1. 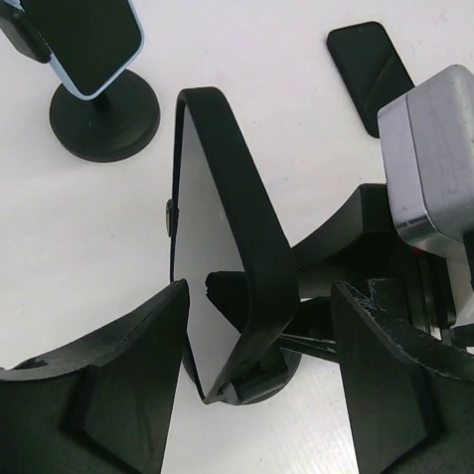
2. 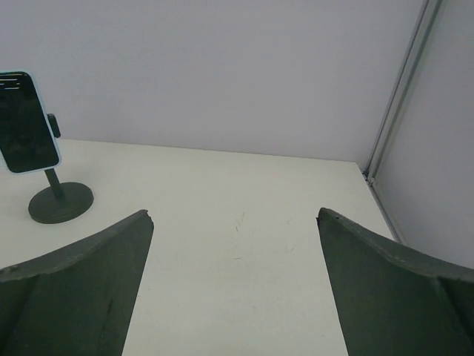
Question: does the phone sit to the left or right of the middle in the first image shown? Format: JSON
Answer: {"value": "right"}

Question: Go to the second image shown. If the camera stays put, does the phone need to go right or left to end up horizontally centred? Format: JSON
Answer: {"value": "right"}

